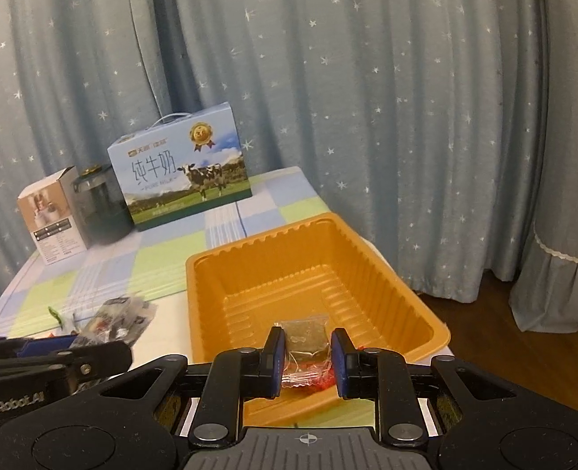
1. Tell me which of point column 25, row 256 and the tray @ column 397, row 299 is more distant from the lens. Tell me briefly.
Probably point column 25, row 256.
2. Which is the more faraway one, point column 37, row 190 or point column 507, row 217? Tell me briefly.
Point column 507, row 217 is the more distant one.
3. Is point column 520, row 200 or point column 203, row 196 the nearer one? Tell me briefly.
Point column 203, row 196, it seems.
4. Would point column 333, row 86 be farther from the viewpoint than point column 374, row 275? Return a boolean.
True
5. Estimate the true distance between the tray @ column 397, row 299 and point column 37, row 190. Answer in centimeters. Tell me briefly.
Roughly 75.6 centimetres.
